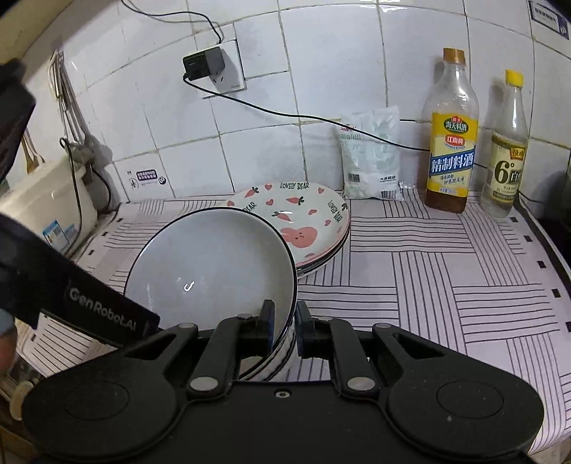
Which is nearer to us in this shot, point (155,306) or the white bag? Don't guess: give absent if it isn't shown. Answer: point (155,306)
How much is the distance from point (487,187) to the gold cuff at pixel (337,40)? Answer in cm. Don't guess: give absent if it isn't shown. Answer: absent
